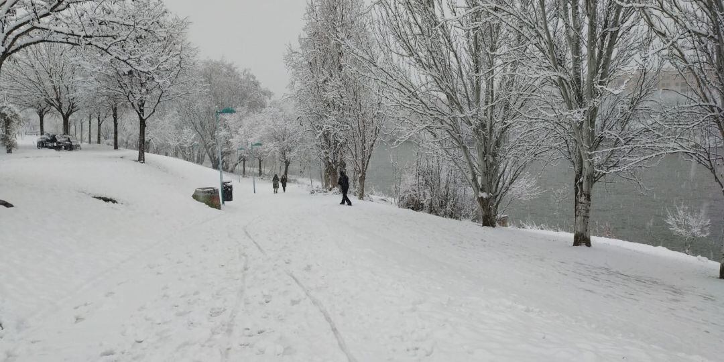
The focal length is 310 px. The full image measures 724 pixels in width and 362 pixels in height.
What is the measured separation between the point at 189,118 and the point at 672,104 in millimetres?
41436

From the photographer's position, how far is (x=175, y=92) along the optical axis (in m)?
20.3

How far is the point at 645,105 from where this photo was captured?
9812 millimetres

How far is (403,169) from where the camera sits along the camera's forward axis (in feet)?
91.6

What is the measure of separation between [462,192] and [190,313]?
21776 millimetres

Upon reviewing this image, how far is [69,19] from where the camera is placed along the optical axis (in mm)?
8422

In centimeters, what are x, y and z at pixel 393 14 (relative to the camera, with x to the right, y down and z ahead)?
(101, -527, 989)

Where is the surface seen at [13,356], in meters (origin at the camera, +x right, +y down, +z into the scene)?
(-3.52, 1.78, 3.16)

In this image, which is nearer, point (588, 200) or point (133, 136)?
point (588, 200)

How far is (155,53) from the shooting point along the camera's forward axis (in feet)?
38.1

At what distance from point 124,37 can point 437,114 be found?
30.4 ft

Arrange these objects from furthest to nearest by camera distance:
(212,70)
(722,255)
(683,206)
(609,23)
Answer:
1. (212,70)
2. (683,206)
3. (609,23)
4. (722,255)

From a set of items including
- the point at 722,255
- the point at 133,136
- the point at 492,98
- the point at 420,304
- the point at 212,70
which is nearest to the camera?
the point at 420,304

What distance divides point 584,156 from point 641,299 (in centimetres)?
430

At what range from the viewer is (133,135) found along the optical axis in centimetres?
5188

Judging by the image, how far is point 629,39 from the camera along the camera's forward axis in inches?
385

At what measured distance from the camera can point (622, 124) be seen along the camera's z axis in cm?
984

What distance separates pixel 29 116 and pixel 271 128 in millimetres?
49281

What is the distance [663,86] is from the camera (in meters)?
9.25

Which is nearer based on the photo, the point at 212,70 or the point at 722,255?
the point at 722,255

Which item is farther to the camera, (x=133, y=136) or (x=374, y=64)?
(x=133, y=136)

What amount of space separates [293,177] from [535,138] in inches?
1504

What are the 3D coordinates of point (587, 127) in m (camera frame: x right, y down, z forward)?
(6.05, -1.43, 8.38)
